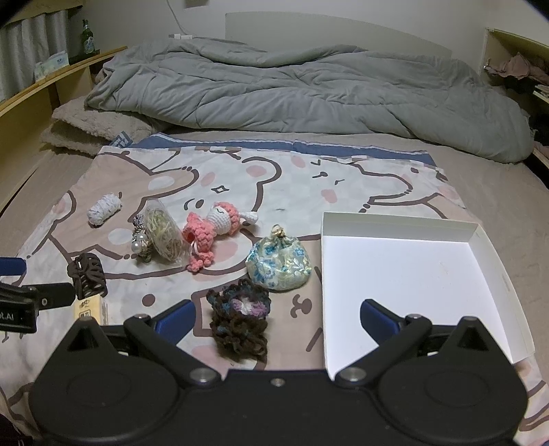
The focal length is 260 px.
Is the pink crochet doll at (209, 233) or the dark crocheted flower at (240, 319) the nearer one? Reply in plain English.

Comparing the pink crochet doll at (209, 233) with the dark crocheted flower at (240, 319), the nearer to the camera is the dark crocheted flower.

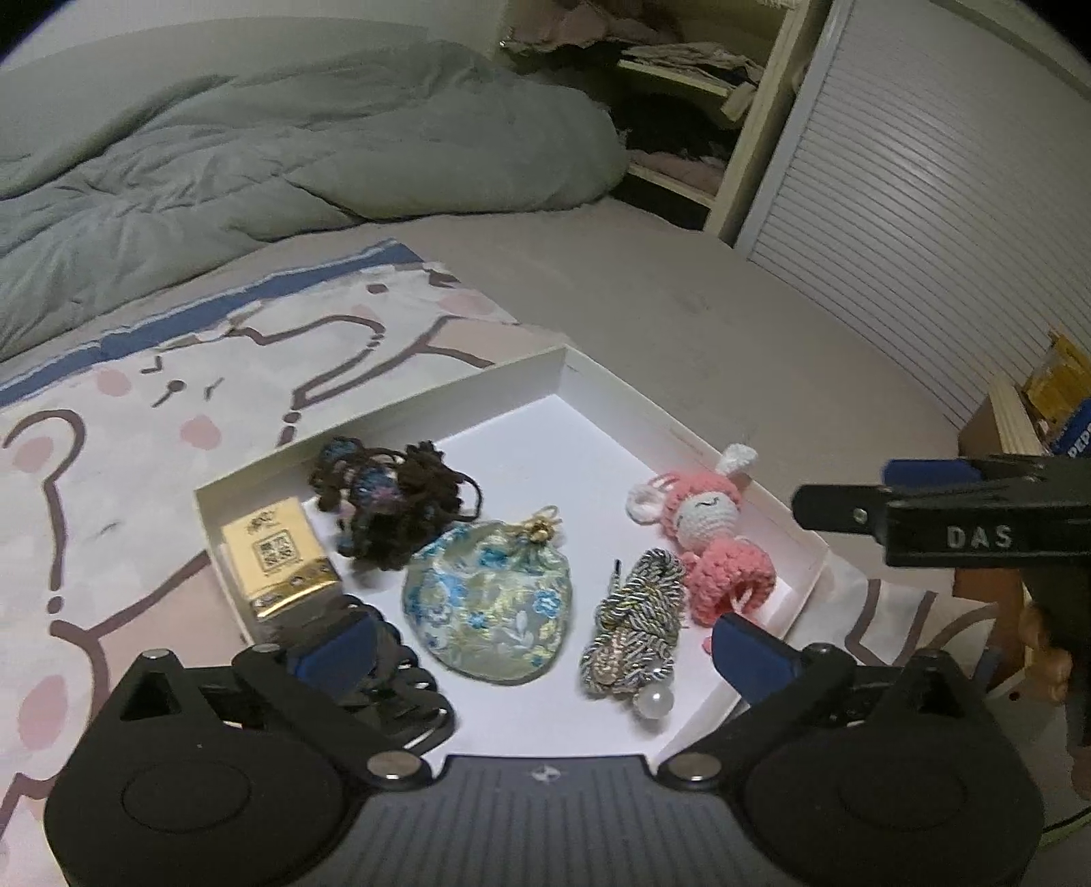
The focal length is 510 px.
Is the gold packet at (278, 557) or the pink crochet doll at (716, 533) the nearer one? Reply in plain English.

Comparing the gold packet at (278, 557) with the pink crochet doll at (716, 533), the nearer to the camera is the gold packet.

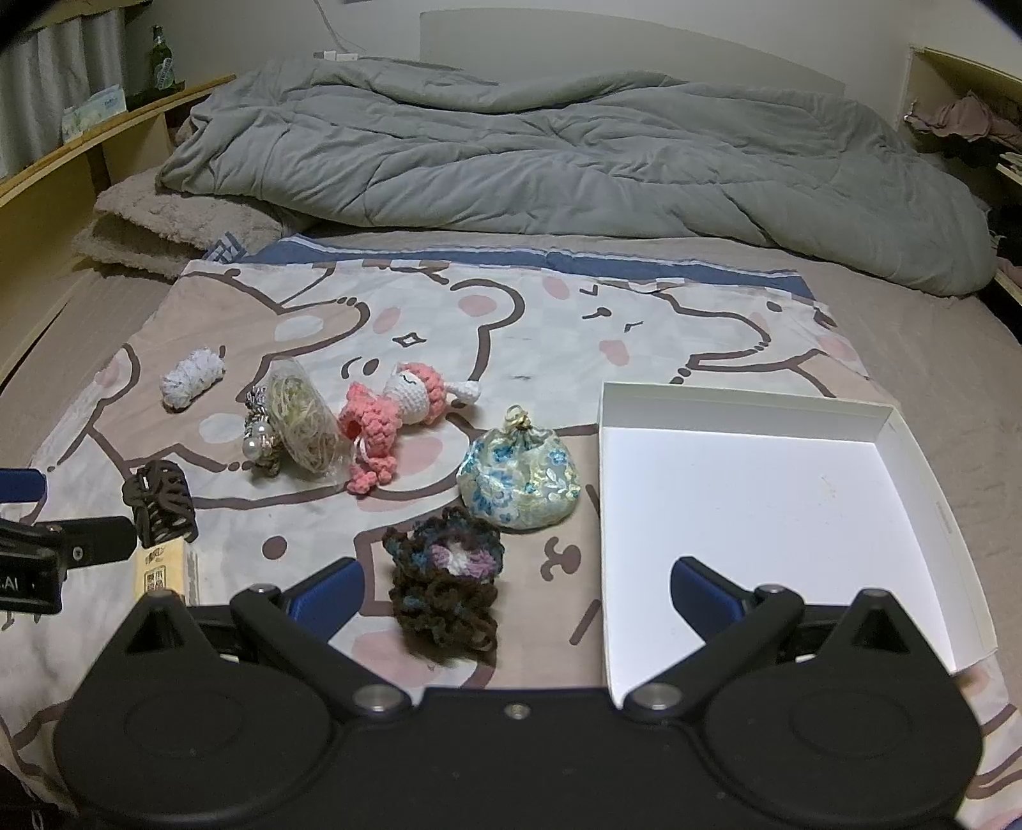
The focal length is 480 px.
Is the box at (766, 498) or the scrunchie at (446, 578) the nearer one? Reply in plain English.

Comparing the box at (766, 498) with the scrunchie at (446, 578), the nearer to the camera is the scrunchie.

